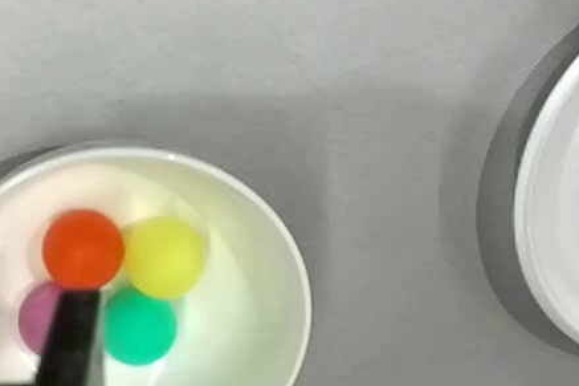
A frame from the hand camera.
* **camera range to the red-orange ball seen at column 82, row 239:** 45.6 cm
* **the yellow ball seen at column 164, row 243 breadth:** 3.8 cm
